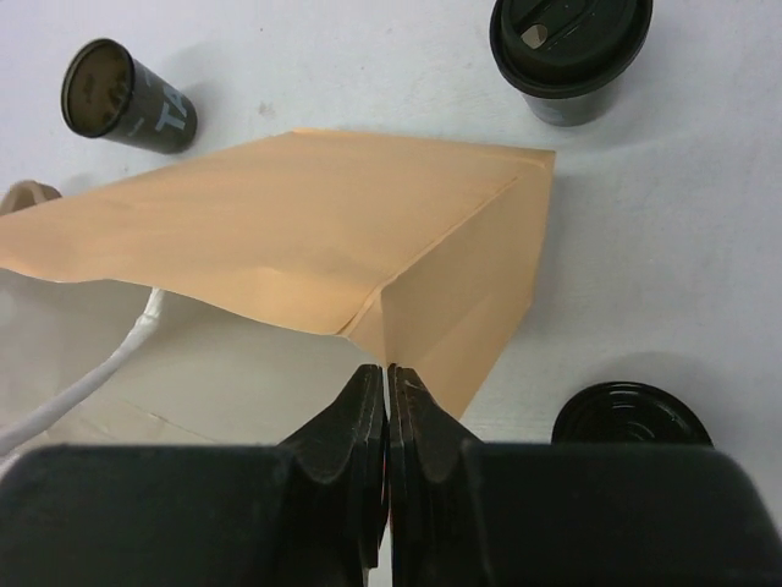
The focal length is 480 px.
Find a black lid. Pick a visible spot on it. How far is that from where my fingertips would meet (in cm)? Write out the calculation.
Where the fingertips would meet: pixel (379, 352), depth ≈ 14.9 cm
Black lid: pixel (557, 48), depth ≈ 26.5 cm
Forward = object depth − fingertip depth = 26.5 − 14.9 = 11.6 cm
Right of the fingertips ≈ 9.7 cm
Down from the fingertips ≈ -15.4 cm
Distance = √(forward² + right² + down²) = √(11.6² + 9.7² + (-15.4)²) = 21.6 cm
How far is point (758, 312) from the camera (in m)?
0.306
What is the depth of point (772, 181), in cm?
30.9
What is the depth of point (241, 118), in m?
0.483
